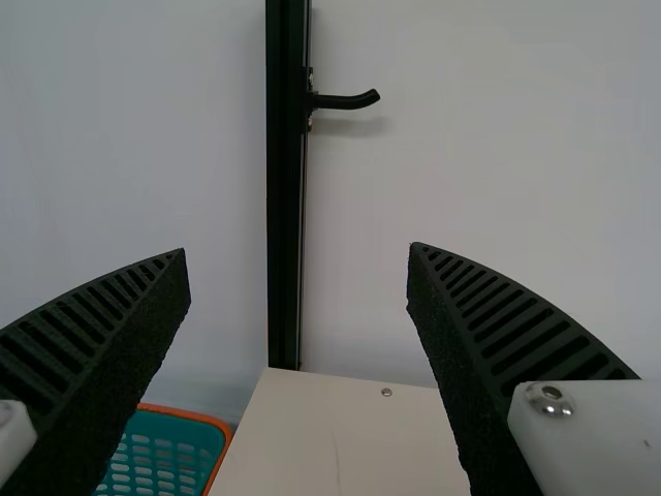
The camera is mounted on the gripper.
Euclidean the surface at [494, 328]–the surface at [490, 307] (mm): 7
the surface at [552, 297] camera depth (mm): 542
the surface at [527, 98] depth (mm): 459
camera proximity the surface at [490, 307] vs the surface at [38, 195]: surface at [490, 307]
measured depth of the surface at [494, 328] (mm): 89
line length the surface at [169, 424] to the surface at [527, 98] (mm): 606
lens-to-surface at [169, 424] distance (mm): 535
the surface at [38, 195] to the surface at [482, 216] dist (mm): 608
